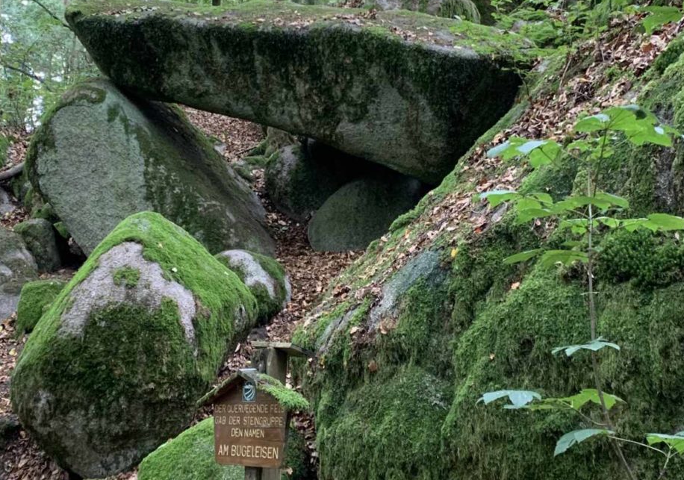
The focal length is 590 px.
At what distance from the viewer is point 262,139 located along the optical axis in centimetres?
1570

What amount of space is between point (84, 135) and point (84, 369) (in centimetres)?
521

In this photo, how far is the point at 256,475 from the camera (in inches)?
127

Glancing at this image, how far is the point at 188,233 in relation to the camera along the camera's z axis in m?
8.58

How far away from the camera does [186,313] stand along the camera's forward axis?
6.17 meters

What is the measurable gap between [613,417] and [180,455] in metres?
3.23

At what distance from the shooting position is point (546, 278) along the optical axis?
11.0 feet

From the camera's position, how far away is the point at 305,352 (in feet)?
12.1

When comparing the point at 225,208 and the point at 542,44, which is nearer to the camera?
the point at 542,44

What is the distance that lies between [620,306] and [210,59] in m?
7.97

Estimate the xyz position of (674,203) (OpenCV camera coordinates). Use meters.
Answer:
(1.77, -0.19, 3.18)

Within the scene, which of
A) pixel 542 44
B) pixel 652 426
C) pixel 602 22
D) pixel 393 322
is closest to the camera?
pixel 652 426

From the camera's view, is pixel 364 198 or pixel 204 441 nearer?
pixel 204 441

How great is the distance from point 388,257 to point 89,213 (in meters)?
6.06

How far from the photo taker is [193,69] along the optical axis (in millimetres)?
9496

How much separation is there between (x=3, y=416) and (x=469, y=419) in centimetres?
541

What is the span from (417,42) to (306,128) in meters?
2.15

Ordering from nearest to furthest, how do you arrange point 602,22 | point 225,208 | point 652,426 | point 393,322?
1. point 652,426
2. point 393,322
3. point 602,22
4. point 225,208

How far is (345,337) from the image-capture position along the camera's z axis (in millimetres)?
4387

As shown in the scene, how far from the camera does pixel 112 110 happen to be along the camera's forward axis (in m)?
9.78

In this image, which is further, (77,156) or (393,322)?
(77,156)

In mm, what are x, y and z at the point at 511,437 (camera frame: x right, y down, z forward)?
(839, 975, 2918)

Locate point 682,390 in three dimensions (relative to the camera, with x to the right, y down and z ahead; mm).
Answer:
(1487, 657, 2594)
